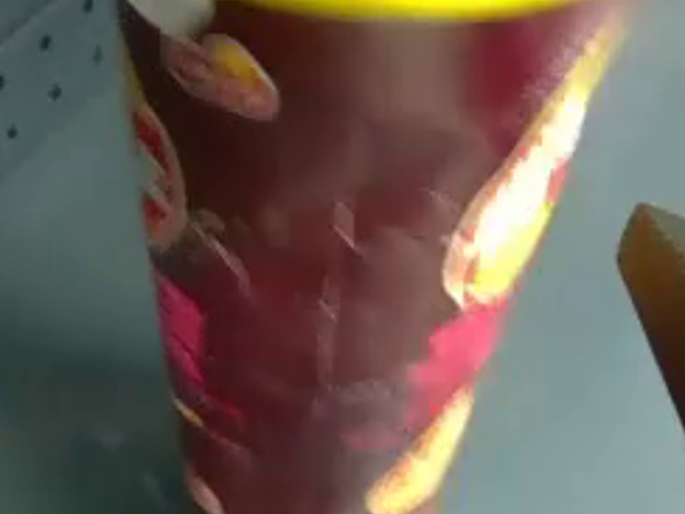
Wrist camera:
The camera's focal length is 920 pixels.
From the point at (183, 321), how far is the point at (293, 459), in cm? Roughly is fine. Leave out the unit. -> 4
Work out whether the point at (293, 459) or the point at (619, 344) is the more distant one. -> point at (619, 344)
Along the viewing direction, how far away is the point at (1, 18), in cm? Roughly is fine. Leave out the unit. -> 30
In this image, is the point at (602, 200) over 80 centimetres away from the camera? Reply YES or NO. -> NO
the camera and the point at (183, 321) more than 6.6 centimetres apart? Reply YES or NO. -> YES
